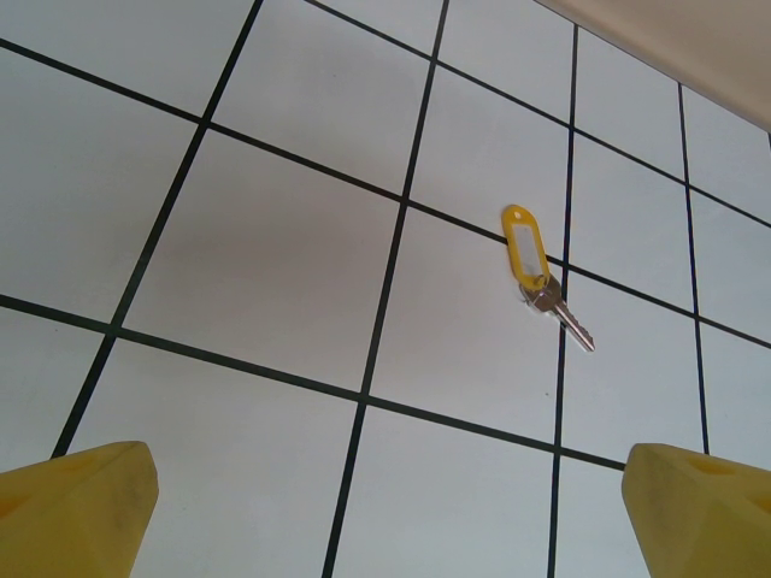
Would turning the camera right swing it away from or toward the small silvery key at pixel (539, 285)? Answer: toward
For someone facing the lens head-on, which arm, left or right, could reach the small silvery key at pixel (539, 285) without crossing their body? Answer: left
